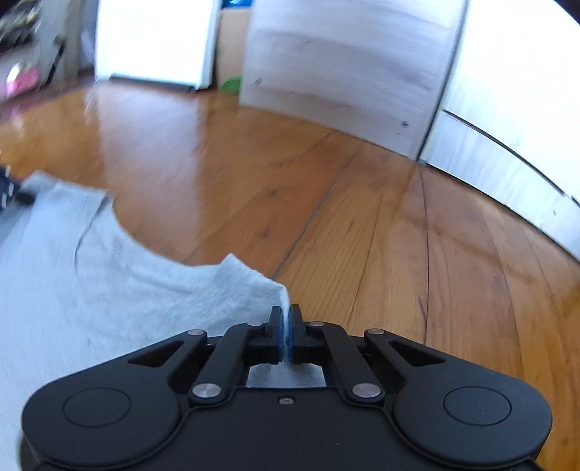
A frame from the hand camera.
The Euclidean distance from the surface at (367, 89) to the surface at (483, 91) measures 0.280m.
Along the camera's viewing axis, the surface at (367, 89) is 0.518m out.
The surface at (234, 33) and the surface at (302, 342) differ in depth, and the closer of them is the surface at (302, 342).
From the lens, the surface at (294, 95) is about 0.592m away.
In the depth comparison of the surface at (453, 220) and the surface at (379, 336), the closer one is the surface at (379, 336).
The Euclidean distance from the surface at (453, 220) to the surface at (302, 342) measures 0.450m.
